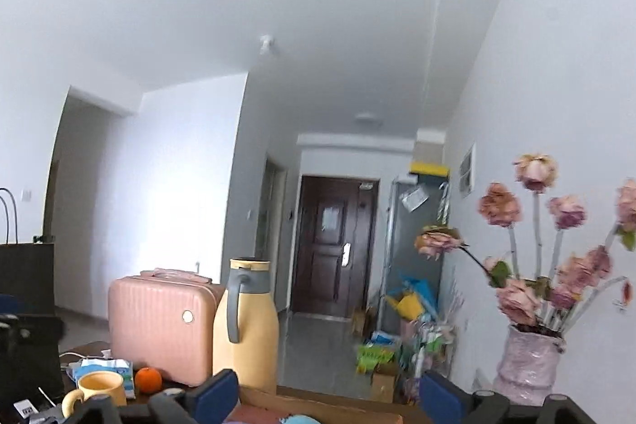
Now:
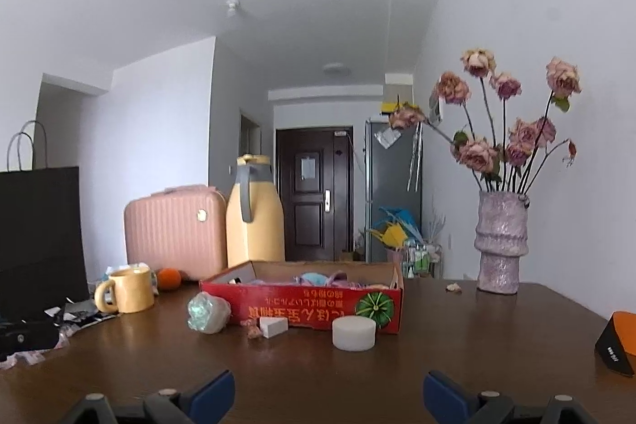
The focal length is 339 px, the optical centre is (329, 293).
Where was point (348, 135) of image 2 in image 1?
[374, 189]
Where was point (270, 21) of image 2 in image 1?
[305, 63]
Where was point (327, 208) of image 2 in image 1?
[345, 262]
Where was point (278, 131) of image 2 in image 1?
[304, 177]
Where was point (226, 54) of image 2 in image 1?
[257, 92]
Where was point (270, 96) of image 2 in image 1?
[299, 139]
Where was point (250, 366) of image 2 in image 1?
out of view
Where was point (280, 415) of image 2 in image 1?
out of view
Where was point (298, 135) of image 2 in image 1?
[323, 183]
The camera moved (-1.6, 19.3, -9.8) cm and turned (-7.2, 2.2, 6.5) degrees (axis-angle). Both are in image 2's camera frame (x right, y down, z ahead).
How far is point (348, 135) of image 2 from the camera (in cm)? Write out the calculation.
Match in image 1: (374, 189)
Lens distortion: too large to triangulate
Estimated depth ~ 468.1 cm
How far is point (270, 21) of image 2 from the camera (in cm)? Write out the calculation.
Match in image 1: (305, 63)
Lens distortion: too large to triangulate
Estimated depth ~ 229.0 cm
